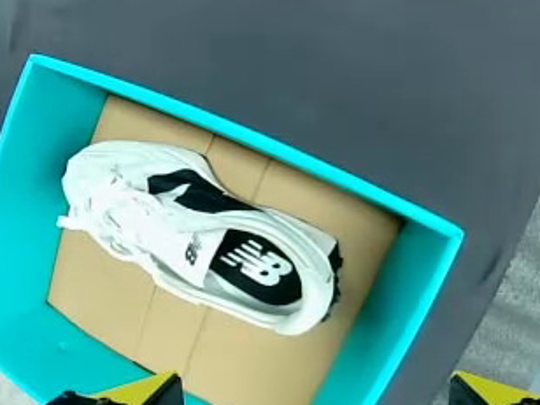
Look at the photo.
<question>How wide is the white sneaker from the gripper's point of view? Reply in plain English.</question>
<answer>Around 92 millimeters across.</answer>
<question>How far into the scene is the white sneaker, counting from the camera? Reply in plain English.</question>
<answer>Roughly 267 millimeters.</answer>
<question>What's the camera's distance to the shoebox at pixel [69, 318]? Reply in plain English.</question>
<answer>Estimated at 382 millimeters.</answer>
